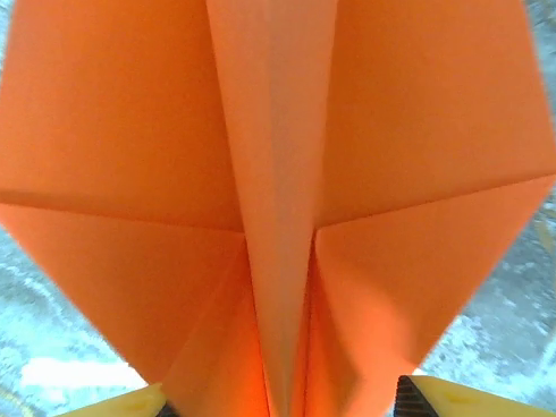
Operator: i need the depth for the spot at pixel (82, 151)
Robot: 0.076 metres.
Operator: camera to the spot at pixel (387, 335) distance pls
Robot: 0.090 metres.
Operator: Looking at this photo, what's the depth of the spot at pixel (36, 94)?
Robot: 0.073 metres.
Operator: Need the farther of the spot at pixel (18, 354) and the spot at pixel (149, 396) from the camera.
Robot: The spot at pixel (18, 354).
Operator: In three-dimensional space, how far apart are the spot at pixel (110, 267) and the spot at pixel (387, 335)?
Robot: 0.056 metres.
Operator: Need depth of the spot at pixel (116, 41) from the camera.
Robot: 0.075 metres.
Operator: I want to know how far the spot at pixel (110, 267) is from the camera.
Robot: 0.081 metres.
